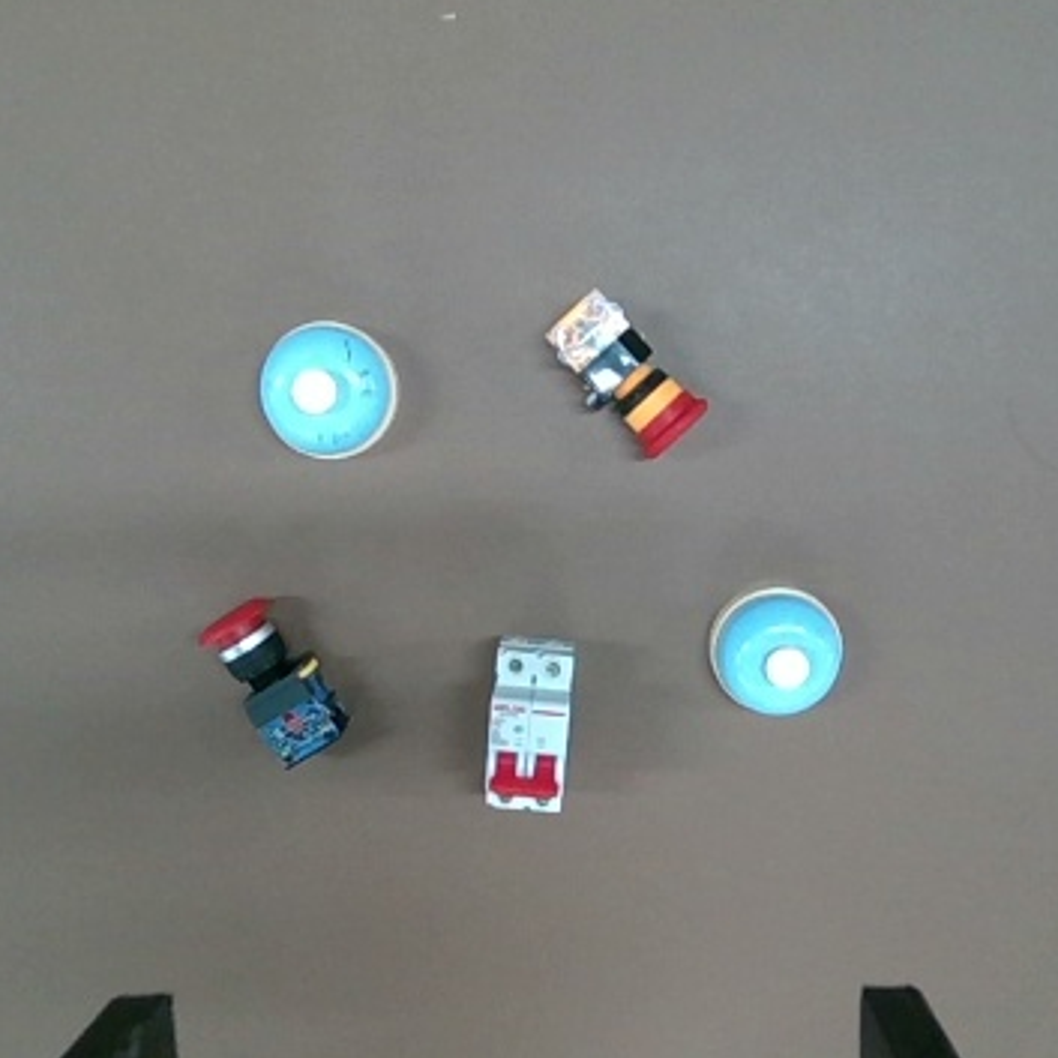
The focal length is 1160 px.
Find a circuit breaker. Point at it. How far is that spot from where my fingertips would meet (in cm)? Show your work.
Where the fingertips would meet: pixel (517, 1011), depth ≈ 16.4 cm
Circuit breaker: pixel (531, 723), depth ≈ 52.0 cm
Forward = object depth - fingertip depth = 52.0 - 16.4 = 35.6 cm
Right of the fingertips ≈ -1.7 cm
Down from the fingertips ≈ 0.1 cm
Distance = sqrt(forward^2 + right^2 + down^2) = sqrt(35.6^2 + (-1.7)^2 + 0.1^2) = 35.6 cm
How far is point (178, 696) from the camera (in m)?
0.582
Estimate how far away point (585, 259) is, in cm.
54.5
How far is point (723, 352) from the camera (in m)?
0.553
